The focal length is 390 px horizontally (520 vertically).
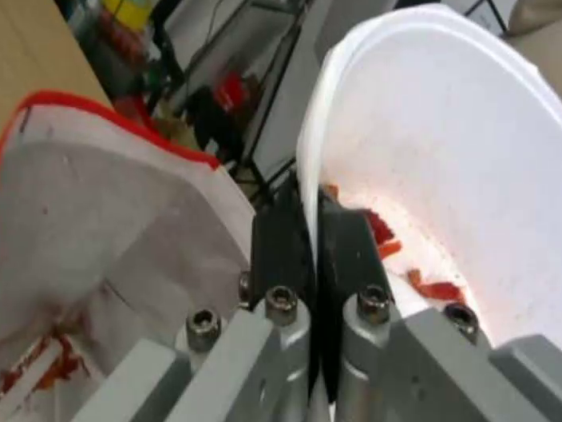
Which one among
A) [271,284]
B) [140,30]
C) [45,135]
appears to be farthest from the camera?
[140,30]

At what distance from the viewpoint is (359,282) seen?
97 millimetres

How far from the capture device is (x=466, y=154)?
200 mm

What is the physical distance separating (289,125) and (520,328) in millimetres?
2522

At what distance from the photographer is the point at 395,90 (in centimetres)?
18.1

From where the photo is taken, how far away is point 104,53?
3.136 ft

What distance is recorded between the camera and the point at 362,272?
9.9 cm

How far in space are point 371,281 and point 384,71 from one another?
98 mm

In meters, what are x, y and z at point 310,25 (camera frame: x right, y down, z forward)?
(0.186, -0.900, 2.490)

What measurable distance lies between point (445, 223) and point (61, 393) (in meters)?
0.420

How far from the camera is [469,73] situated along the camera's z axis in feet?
0.592

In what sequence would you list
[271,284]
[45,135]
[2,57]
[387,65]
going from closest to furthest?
[271,284] < [387,65] < [45,135] < [2,57]

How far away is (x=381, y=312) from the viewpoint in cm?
8.8

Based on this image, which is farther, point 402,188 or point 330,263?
point 402,188

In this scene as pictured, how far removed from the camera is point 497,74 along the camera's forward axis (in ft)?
0.591

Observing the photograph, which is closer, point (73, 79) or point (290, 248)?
point (290, 248)

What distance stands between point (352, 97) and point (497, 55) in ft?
0.225

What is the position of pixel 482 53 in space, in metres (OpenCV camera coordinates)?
(0.091, -0.053, 0.177)

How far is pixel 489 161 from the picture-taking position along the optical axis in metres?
0.200

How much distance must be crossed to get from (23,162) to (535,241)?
29.7 cm

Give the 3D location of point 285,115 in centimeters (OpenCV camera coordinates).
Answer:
(2.8, -49.7, 268.1)

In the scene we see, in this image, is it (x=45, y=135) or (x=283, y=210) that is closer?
(x=283, y=210)

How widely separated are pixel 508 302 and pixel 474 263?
0.024 m
